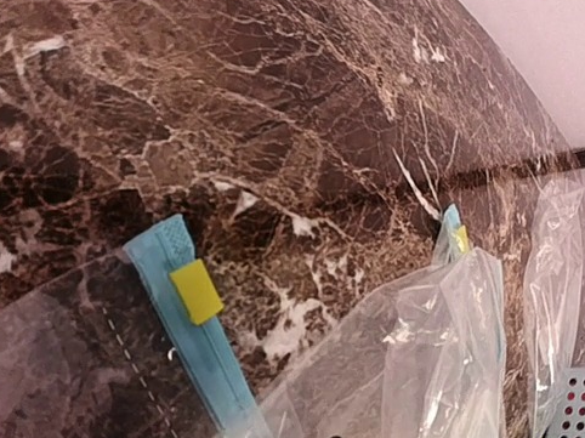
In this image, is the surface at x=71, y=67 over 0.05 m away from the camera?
Yes
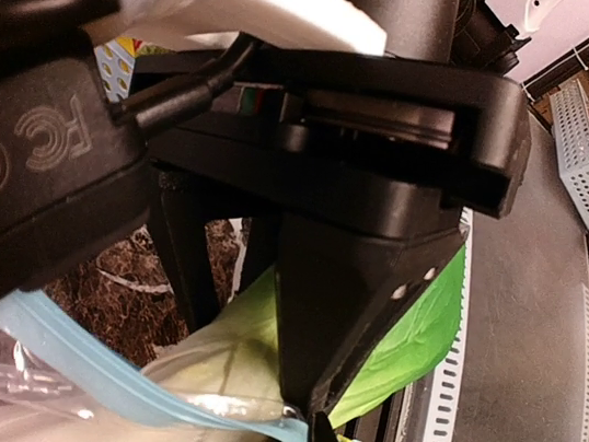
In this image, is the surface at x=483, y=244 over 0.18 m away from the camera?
Yes
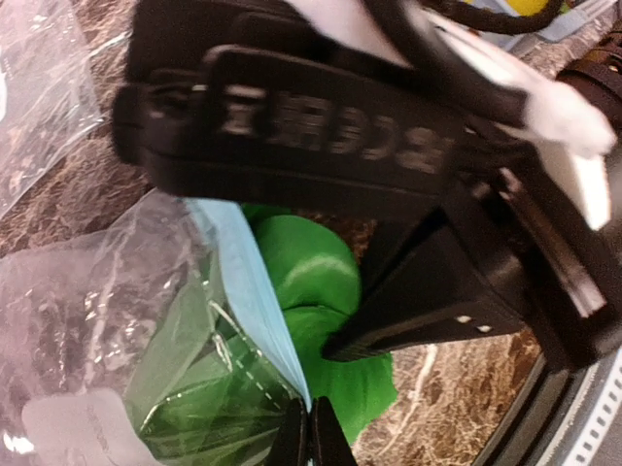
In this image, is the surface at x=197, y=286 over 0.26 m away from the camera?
No
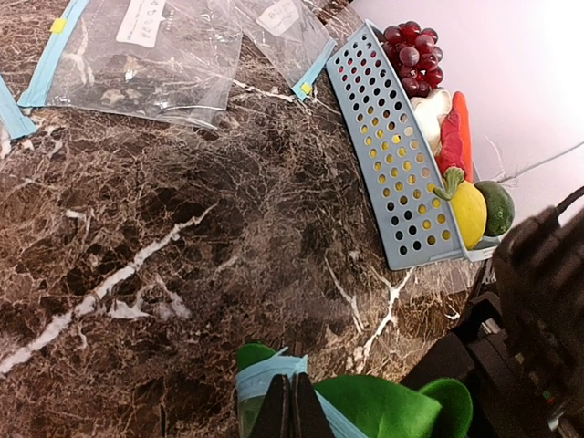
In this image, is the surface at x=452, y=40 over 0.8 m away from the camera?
No
